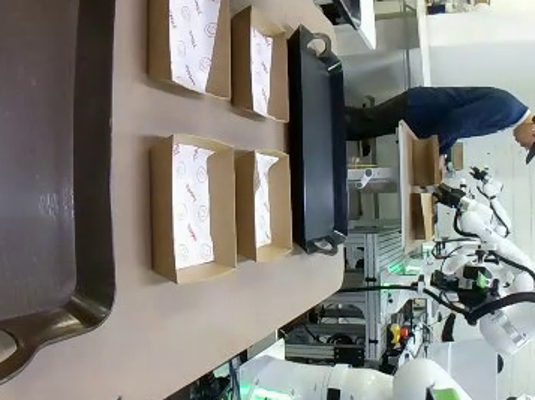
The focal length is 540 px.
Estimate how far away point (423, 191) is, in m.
2.584
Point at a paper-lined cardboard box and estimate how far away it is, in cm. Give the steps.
Location: (274, 191)
Edge pixels: (261, 150), (265, 259)
Apparent span = sqrt((265 - 261)**2 + (259 - 150)**2) = 109 px
True span ~ 15.3 cm
Distance from the camera = focal length * true span / apparent span = 540 * 15.3 / 109 = 75.8 cm
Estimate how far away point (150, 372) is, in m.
0.500
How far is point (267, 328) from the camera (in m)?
0.778
